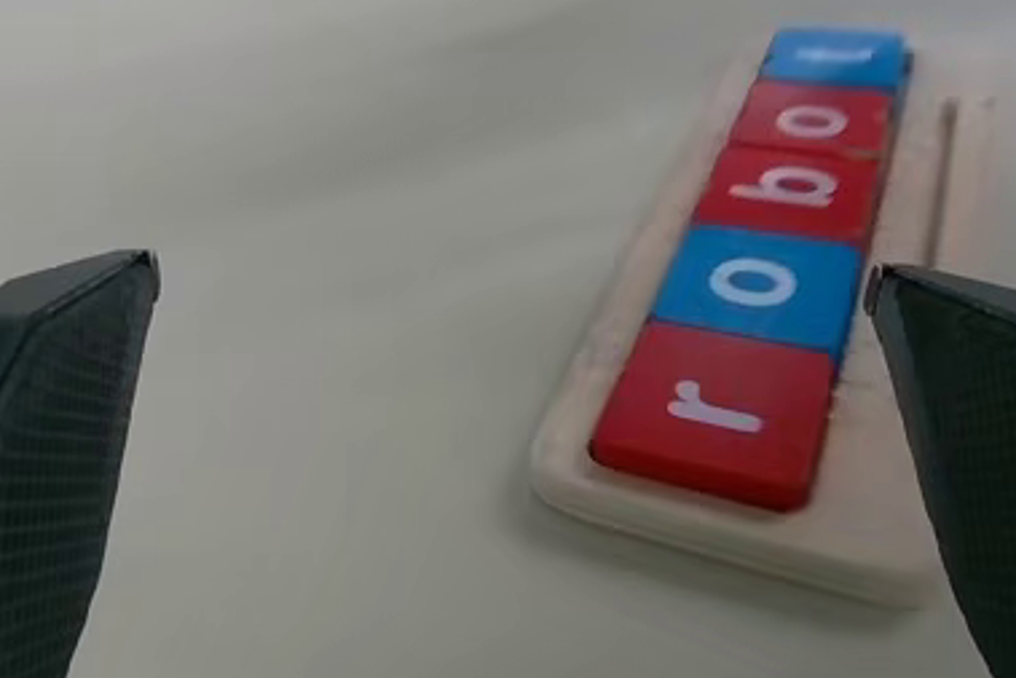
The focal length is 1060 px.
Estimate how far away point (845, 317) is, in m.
0.180
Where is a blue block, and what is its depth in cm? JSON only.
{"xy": [832, 57], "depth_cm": 25.8}
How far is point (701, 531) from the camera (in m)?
0.151
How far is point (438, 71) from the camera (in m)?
0.296
